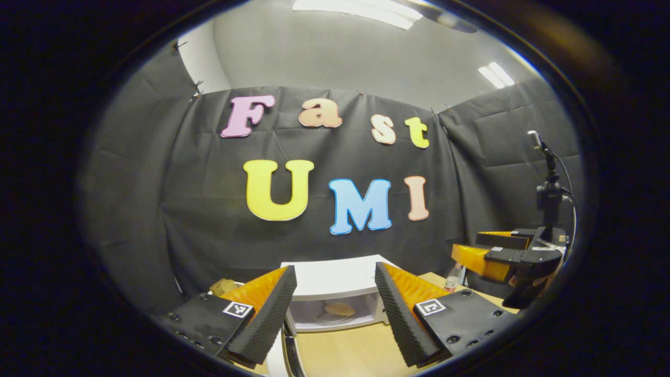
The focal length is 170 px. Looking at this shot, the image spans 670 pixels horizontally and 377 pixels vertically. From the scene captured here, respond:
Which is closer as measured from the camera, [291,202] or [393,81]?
[291,202]

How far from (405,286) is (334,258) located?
29.64 inches

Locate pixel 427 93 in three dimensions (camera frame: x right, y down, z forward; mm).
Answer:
(1548, -1838, 2032)

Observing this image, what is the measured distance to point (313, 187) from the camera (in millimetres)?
830

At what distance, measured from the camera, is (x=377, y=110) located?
1.07 meters

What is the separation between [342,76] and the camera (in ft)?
6.56

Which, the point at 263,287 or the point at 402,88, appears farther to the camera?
the point at 402,88

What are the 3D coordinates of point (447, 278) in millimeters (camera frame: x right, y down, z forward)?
(502, 444, 521)

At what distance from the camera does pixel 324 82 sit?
2.13 metres

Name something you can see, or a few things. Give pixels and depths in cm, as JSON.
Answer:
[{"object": "white microwave", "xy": [335, 276], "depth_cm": 47.2}, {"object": "bottle", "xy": [451, 277], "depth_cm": 50.1}]

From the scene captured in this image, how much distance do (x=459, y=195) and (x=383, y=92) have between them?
2.23 m

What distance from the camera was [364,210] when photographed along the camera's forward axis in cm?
87.3

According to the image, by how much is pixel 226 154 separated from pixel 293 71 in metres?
2.22

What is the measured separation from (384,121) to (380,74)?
66.01 inches

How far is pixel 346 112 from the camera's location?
3.249 ft

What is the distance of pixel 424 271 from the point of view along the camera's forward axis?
0.90 m

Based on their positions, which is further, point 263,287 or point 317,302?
point 317,302

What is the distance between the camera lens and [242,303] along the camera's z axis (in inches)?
2.63
